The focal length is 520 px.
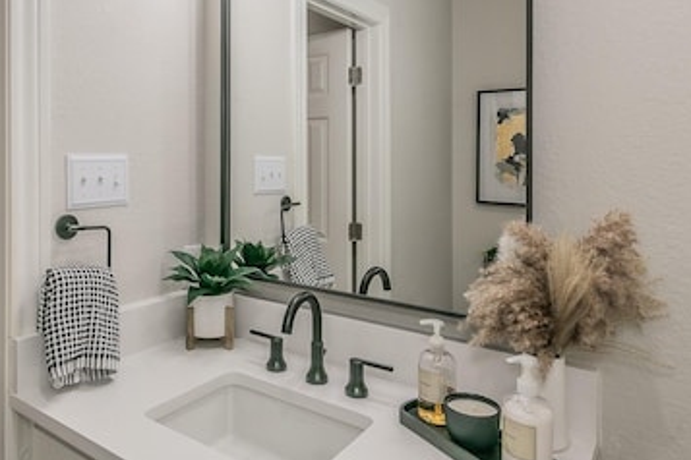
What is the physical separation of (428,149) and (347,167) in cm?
20

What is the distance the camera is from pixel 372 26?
45.4 inches

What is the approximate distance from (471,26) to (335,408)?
79 centimetres

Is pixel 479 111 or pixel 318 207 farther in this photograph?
pixel 318 207

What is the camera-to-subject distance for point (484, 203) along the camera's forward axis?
3.54 ft

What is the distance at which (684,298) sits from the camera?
37.0 inches

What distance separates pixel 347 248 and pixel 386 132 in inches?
11.3

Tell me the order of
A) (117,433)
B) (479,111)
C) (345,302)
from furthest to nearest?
1. (345,302)
2. (479,111)
3. (117,433)

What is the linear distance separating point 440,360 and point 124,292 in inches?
29.2

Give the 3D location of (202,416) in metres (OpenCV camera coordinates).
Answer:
(-0.31, 0.39, 1.13)

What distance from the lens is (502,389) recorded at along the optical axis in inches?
41.6

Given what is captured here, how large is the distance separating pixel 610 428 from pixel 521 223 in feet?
1.21

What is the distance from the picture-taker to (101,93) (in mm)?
1112

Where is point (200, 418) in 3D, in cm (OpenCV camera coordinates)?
(-32, 40, 113)

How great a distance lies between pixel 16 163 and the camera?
3.13 feet

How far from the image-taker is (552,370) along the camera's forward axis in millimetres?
927

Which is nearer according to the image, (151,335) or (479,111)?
(479,111)

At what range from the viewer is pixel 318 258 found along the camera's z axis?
1.30 m

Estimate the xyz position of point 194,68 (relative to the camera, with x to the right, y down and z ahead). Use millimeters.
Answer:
(-430, -460, 1379)

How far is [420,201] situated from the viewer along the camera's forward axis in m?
1.15

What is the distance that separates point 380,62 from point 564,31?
0.36 meters

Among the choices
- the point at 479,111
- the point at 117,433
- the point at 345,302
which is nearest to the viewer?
the point at 117,433
